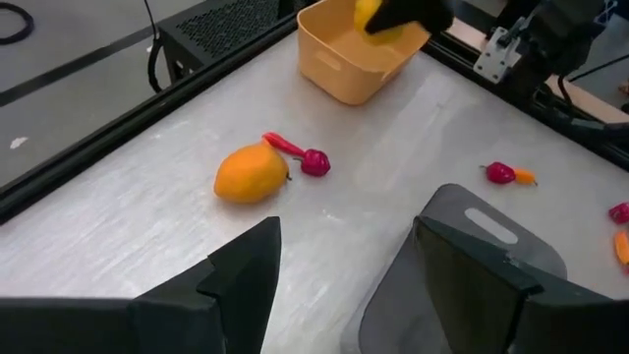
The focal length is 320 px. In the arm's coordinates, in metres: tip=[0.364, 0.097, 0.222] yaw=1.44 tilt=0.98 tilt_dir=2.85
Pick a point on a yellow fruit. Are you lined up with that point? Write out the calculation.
Yellow fruit: at (252, 173)
Where the gripper would land if lowered vertically: (271, 340)
Gap right in the picture ~ -0.037 m
Gap up in the picture ~ 0.142 m
Picture right, in the arm's axes = (cos(yaw), sin(yaw)) = (cos(1.44), sin(1.44)) = (0.130, 0.991)
Picture up, in the arm's axes = (-sin(yaw), cos(yaw)) = (-0.991, 0.130)
Move = gap right * picture right + gap up * picture up = -0.037 * (0.130, 0.991) + 0.142 * (-0.991, 0.130) = (-0.146, -0.018) m
New position = tip + move = (0.364, 0.097) + (-0.146, -0.018) = (0.218, 0.079) m
Distance to move = sqrt((-0.146)**2 + (-0.018)**2) = 0.147 m
Lined up (within 0.02 m)? 0.147 >= 0.02, so no
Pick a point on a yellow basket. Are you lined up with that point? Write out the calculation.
Yellow basket: at (348, 65)
Where the gripper would land if lowered vertically: (271, 340)
Gap right in the picture ~ 0.062 m
Gap up in the picture ~ 0.305 m
Picture right, in the arm's axes = (cos(yaw), sin(yaw)) = (cos(1.44), sin(1.44)) = (0.130, 0.991)
Picture up, in the arm's axes = (-sin(yaw), cos(yaw)) = (-0.991, 0.130)
Move = gap right * picture right + gap up * picture up = 0.062 * (0.130, 0.991) + 0.305 * (-0.991, 0.130) = (-0.294, 0.101) m
New position = tip + move = (0.364, 0.097) + (-0.294, 0.101) = (0.070, 0.198) m
Distance to move = sqrt((-0.294)**2 + 0.101**2) = 0.311 m
Lined up (within 0.02 m)? 0.311 >= 0.02, so no
